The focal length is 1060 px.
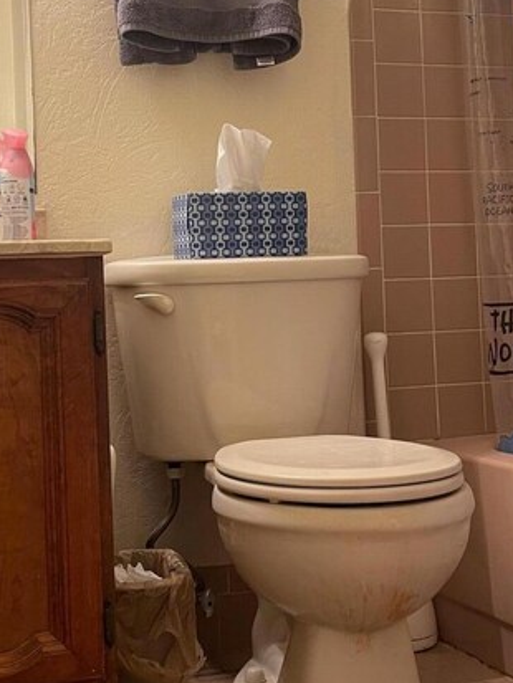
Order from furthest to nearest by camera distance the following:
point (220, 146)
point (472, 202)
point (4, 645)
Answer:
point (472, 202), point (220, 146), point (4, 645)

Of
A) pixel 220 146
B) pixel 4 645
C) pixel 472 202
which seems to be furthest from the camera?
pixel 472 202

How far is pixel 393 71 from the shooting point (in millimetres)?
2267

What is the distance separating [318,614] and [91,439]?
0.42 m

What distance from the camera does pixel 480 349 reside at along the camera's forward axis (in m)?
2.35

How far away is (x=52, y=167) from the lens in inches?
79.1

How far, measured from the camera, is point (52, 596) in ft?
4.98

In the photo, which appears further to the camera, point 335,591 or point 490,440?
point 490,440

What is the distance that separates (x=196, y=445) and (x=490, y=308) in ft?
2.22

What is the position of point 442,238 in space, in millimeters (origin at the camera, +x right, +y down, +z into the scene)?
(401, -223, 2322)

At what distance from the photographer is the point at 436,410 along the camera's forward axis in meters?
2.32

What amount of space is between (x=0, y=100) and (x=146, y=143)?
0.30 m

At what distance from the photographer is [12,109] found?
197cm

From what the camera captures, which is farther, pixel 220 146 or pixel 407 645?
pixel 220 146

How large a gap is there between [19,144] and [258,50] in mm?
527

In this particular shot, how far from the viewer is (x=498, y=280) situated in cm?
214

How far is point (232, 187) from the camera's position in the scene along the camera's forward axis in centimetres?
196

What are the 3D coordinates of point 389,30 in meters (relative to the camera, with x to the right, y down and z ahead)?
(0.28, -0.67, 2.26)

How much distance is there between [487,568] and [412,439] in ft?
1.15

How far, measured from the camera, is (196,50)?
2063mm

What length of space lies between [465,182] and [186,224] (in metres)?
0.73

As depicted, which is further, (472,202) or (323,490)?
(472,202)

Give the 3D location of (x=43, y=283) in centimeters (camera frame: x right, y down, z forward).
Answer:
(-31, -8, 151)
